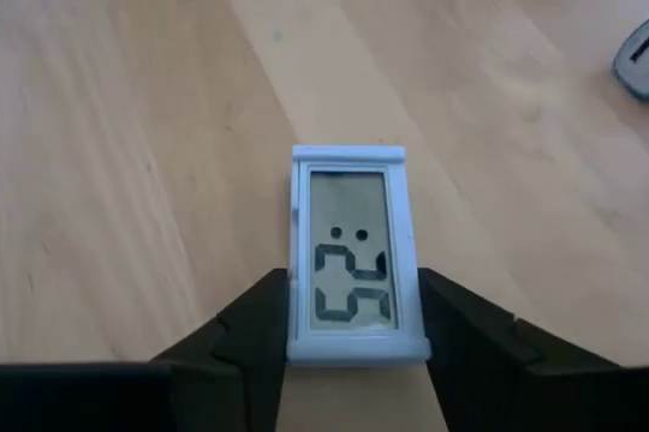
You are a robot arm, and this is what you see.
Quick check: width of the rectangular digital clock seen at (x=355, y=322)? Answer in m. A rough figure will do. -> about 0.03 meters
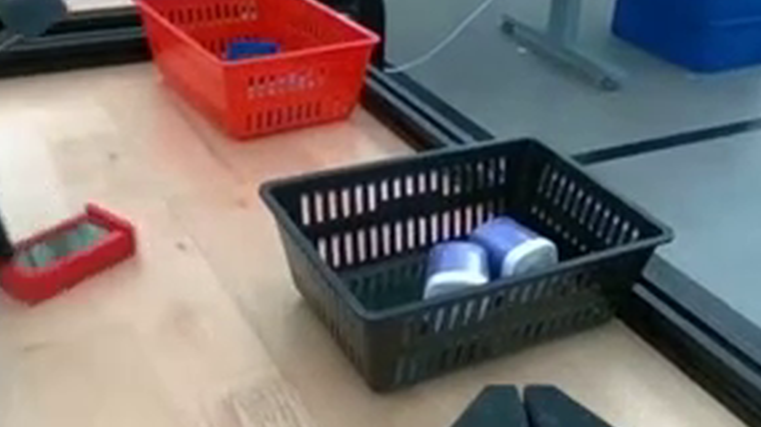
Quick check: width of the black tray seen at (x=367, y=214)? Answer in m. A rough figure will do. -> about 0.15 meters
